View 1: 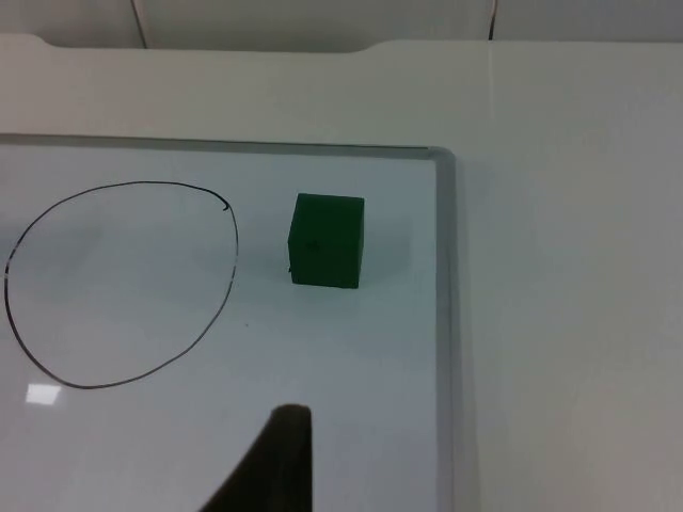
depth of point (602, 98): 638 mm.
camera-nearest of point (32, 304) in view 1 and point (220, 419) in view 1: Point (220, 419) in view 1.
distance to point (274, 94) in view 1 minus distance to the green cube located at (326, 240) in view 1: 215 mm.
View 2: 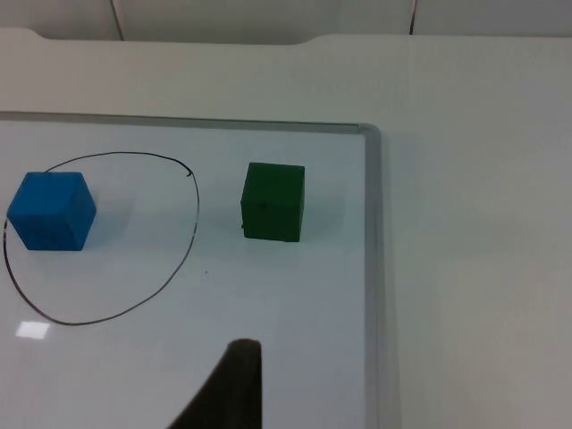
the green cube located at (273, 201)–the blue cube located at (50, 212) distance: 182 mm.
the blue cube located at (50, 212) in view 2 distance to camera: 449 mm.
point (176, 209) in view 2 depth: 518 mm.
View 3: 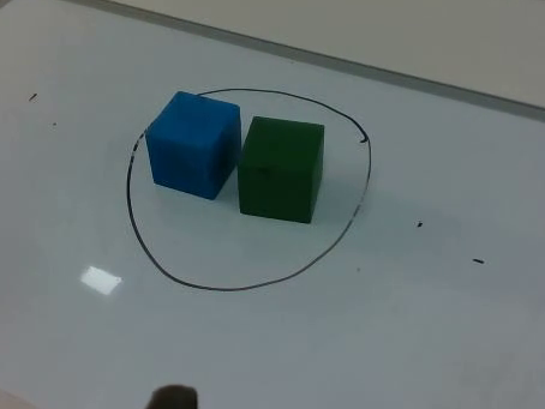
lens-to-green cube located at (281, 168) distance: 471 mm.
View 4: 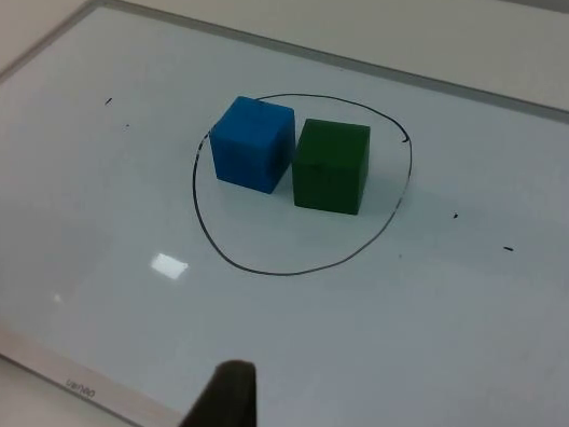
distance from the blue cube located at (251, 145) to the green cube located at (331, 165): 63 mm.
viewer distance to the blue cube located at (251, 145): 488 mm.
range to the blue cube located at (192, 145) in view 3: 487 mm.
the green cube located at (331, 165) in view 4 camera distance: 469 mm.
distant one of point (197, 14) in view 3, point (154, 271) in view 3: Point (197, 14) in view 3.
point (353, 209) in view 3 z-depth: 515 mm.
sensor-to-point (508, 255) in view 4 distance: 470 mm.
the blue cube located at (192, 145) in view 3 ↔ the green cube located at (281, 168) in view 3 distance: 63 mm.
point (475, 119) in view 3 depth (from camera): 581 mm.
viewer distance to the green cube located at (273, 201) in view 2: 449 mm.
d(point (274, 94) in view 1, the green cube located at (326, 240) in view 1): 274 mm.
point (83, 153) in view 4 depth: 569 mm.
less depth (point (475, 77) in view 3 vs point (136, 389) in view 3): Point (136, 389) in view 3.
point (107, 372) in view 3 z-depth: 424 mm.
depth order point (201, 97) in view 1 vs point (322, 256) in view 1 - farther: Point (201, 97) in view 1.
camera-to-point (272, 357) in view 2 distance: 412 mm.
